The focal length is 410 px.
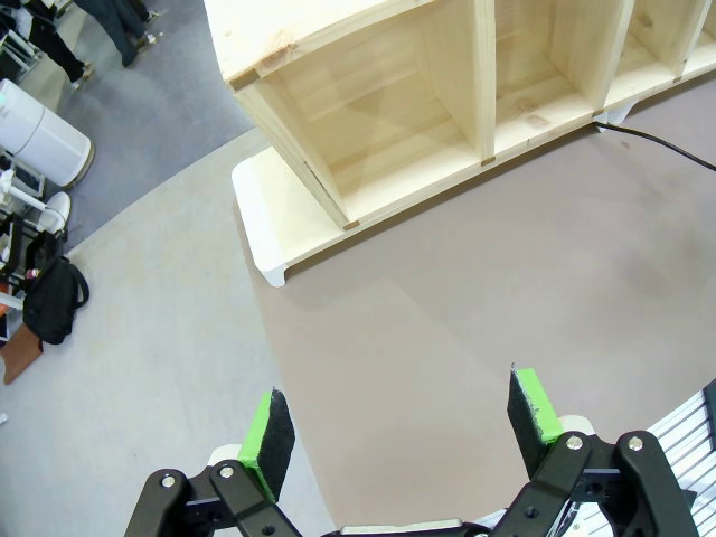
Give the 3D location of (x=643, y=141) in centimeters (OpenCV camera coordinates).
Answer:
(43.8, -20.4, 48.8)

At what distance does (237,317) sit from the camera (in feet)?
5.001

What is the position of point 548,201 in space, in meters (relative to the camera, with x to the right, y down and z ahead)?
(0.261, -0.099, 0.507)

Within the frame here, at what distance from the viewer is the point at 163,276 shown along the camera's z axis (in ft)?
5.490

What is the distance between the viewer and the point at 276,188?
56.1 cm

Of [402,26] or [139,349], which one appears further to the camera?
[139,349]

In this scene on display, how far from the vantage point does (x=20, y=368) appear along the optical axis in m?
1.811

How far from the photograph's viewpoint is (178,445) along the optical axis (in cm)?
145.2

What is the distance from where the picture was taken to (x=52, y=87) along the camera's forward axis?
2729mm

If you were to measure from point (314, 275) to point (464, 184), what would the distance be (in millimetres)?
247

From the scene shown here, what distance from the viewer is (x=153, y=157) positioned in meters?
1.907

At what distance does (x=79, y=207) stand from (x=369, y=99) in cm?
221.8

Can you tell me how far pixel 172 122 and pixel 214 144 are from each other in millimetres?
399

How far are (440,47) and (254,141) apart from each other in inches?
59.12

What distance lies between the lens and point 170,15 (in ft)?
7.817

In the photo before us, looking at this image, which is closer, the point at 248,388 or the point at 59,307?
the point at 248,388

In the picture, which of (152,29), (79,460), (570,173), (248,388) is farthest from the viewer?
(152,29)

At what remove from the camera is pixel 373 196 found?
497mm

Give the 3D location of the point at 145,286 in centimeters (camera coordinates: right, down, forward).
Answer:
(-97.3, 5.7, 169.1)

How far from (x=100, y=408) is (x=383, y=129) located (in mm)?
1864

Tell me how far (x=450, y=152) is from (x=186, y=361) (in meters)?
1.423

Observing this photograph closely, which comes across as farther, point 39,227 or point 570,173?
point 39,227

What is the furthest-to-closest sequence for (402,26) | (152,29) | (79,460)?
(152,29) → (79,460) → (402,26)
